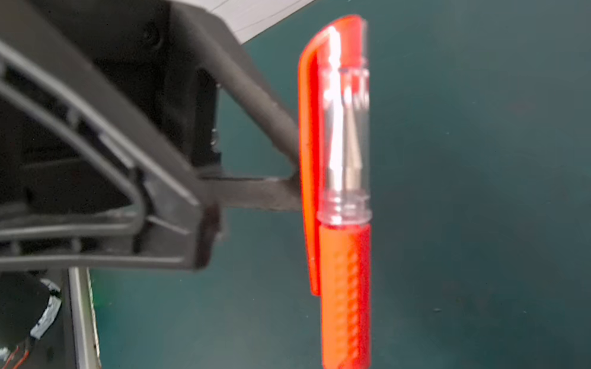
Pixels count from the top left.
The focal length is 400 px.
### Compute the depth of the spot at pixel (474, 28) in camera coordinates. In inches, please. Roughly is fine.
18 inches.

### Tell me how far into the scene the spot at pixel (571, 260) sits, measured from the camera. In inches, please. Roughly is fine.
10 inches.

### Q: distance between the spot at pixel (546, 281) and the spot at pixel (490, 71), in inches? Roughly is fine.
9 inches.

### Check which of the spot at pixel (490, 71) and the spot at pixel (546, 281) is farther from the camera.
The spot at pixel (490, 71).

